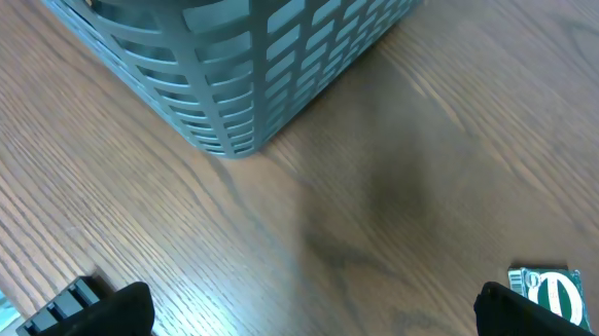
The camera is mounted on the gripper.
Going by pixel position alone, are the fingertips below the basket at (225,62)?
Yep.
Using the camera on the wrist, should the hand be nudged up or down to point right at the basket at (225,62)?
Looks like up.
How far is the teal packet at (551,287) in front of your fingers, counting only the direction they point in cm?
The teal packet at (551,287): 18.0 cm.
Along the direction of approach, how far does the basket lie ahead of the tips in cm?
9.6 cm along the approach axis.
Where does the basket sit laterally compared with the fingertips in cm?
Around 4.1 cm to the left.
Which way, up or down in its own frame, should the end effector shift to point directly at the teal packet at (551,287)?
It's down.
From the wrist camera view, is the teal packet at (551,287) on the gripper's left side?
nope
